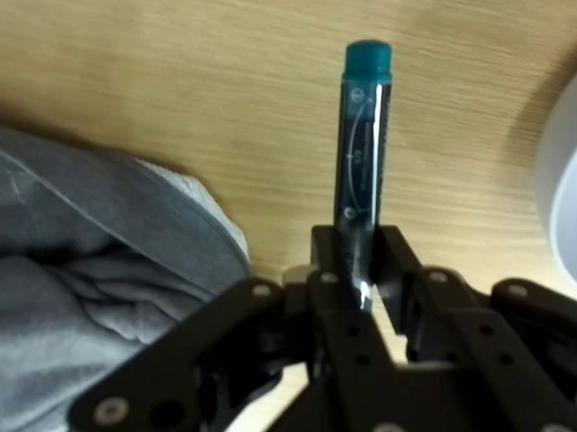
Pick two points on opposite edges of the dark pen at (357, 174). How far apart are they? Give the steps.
True size ≈ 1.5 cm
Edges: (336, 173), (383, 177)
Size in the image = √((383 - 336)² + (177 - 173)²) = 47 px
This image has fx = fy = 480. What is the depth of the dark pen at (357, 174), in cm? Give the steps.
Distance = focal length × true size / size in the image = 480 × 1.5 / 47 = 15.3 cm
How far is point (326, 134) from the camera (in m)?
0.259
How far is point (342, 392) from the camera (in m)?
0.079
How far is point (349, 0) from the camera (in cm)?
22.0
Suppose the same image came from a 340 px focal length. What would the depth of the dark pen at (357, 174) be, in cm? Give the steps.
Distance = focal length × true size / size in the image = 340 × 1.5 / 47 = 10.9 cm
